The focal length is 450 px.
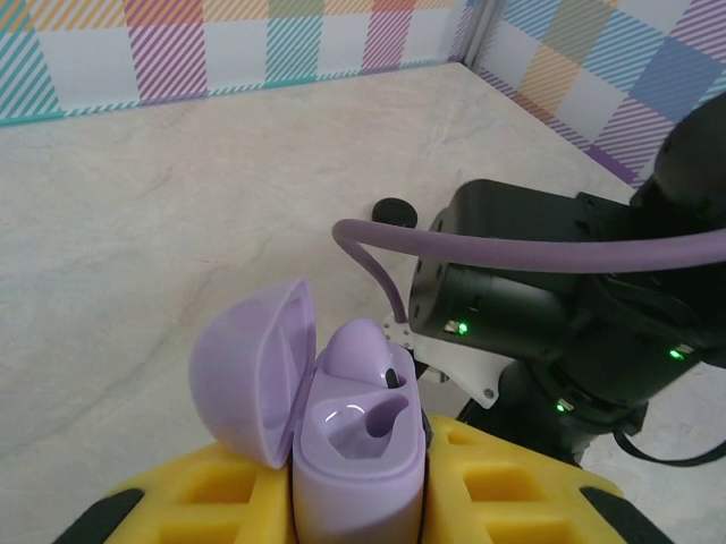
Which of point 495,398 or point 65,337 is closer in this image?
point 495,398

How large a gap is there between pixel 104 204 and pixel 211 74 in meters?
0.26

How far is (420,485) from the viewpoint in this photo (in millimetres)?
64

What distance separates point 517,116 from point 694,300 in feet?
2.11

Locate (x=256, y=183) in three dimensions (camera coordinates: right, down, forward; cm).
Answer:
(-10.8, -9.8, 48.4)

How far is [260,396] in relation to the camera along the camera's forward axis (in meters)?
0.06

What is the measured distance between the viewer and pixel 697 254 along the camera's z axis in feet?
0.37

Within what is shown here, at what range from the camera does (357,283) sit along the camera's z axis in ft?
1.38

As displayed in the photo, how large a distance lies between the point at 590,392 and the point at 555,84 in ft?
2.35

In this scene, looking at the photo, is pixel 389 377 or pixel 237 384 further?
pixel 389 377

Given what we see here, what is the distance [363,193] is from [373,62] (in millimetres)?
350

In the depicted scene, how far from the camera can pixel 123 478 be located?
278 mm

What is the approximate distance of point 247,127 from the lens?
548 millimetres

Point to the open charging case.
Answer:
(352, 453)

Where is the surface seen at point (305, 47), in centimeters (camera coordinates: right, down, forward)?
(-7.4, -32.9, 64.4)

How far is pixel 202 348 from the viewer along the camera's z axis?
67 millimetres

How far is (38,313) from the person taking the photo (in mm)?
338

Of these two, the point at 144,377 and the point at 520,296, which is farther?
the point at 144,377
